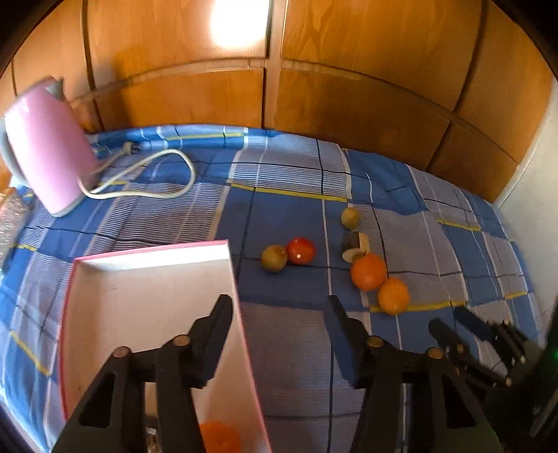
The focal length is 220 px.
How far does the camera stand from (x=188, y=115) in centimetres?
33.0

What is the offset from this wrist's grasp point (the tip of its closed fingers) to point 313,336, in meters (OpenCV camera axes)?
(0.033, 0.052, 0.051)

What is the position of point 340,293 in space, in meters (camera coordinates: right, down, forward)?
(0.065, 0.053, 0.212)

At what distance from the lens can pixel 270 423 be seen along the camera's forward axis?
129 millimetres

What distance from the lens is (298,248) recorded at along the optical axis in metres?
0.217

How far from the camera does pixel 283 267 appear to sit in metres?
0.224

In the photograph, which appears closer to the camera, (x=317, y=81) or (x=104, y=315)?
(x=104, y=315)

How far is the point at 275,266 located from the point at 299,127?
0.285 metres

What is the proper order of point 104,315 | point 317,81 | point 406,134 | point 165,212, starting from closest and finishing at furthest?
1. point 104,315
2. point 165,212
3. point 317,81
4. point 406,134

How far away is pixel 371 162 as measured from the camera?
0.343 metres

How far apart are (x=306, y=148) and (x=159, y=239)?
27.1cm

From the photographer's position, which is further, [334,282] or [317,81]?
[317,81]

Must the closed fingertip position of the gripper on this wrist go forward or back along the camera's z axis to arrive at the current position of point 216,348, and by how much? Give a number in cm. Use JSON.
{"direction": "back", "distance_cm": 4.9}

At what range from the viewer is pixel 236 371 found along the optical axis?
0.153 meters

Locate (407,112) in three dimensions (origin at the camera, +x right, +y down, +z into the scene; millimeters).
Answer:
(253, -254, 301)

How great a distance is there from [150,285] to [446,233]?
43.2cm

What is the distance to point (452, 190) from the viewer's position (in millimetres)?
349

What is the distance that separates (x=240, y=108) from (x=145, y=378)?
0.400 meters

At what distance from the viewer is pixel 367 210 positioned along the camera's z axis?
11.17 inches

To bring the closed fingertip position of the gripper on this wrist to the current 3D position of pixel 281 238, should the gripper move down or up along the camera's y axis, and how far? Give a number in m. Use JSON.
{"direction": "up", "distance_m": 0.039}

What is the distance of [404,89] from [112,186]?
1.785 feet

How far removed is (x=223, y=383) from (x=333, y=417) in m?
0.100

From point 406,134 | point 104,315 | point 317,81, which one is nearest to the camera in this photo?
point 104,315

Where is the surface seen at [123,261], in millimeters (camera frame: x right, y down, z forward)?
(-162, 20, 182)

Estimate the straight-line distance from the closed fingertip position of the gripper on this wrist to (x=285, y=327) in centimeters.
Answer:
7.0

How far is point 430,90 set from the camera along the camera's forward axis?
0.249 m
